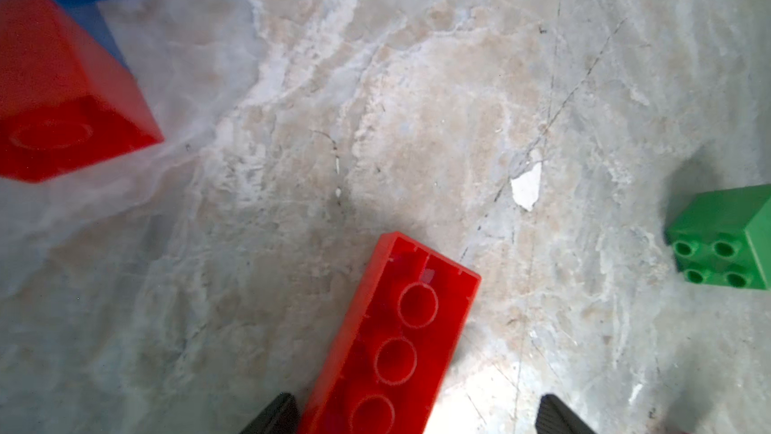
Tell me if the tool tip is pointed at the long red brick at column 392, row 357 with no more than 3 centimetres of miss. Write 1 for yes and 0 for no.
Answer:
1
